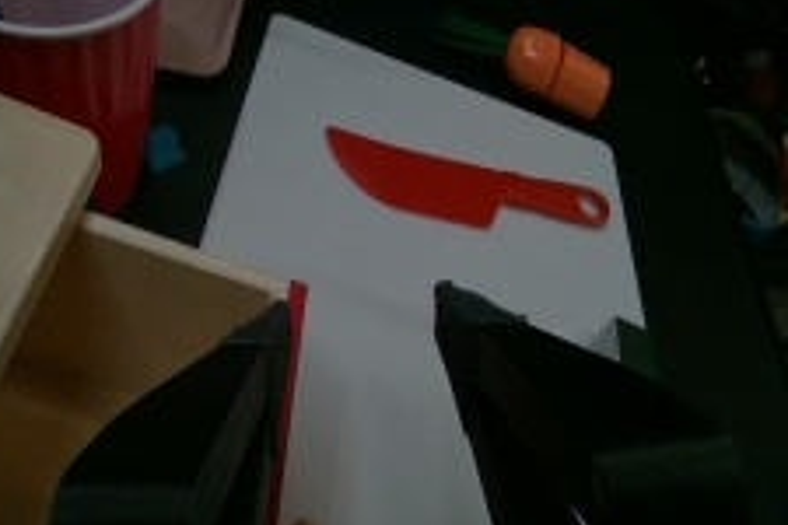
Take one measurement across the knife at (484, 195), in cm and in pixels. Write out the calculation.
Physical size ≈ 15.5 cm
Endpoints: (337, 161), (599, 223)
Apparent size = √((599 - 337)² + (223 - 161)²) = 269 px
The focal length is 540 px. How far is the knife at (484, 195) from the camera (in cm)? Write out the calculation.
Depth = focal length · physical size / apparent size = 540 · 15.5 / 269 = 31.1 cm
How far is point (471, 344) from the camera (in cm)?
11.9
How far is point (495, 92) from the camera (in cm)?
35.5
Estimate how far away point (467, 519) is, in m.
0.216
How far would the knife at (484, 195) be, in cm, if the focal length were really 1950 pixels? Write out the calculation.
Depth = focal length · physical size / apparent size = 1950 · 15.5 / 269 = 112.4 cm
